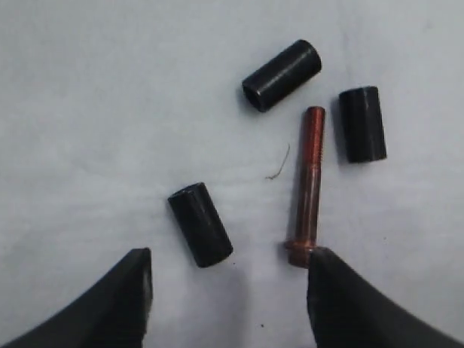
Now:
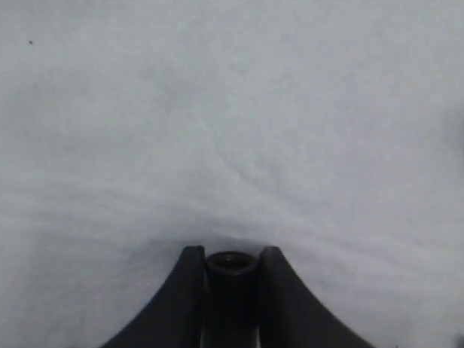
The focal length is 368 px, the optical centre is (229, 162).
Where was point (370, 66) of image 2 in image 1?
[164, 61]
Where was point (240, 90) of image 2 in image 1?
[74, 96]
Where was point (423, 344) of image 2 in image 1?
[265, 251]
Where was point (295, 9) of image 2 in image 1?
[99, 31]
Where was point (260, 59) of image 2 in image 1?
[82, 71]
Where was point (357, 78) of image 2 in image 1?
[158, 71]
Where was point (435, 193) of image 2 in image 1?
[237, 138]
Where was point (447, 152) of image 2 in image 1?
[236, 108]
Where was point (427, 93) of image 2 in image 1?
[210, 71]
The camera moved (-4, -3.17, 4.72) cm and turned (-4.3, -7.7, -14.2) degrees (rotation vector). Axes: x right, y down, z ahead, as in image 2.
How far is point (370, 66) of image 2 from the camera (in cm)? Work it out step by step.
In image 1: (164, 61)
Lens distortion: small
With the camera's turn undone = (164, 61) rotated by (4.3, 7.7, 14.2) degrees = (243, 25)
Shift in x = 243 - 370 = -127 px
Pixels from centre = 243 - 229 = 14 px
Depth = (focal length * move right - pixels from centre * move ahead) / shift = (368 * (-4) - 14 * 4.72) / (-127) = (-1472 - 66.08) / (-127) = -1538.08 / (-127) = 12.1 cm
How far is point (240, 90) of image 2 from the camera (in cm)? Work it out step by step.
In image 1: (74, 96)
Lens distortion: small
With the camera's turn undone = (74, 96) rotated by (4.3, 7.7, 14.2) degrees = (150, 41)
Shift in x = 150 - 240 = -90 px
Pixels from centre = 150 - 229 = -79 px
Depth = (focal length * move right - pixels from centre * move ahead) / shift = (368 * (-4) - (-79) * 4.72) / (-90) = (-1472 - (-372.88)) / (-90) = -1099.12 / (-90) = 12.2 cm
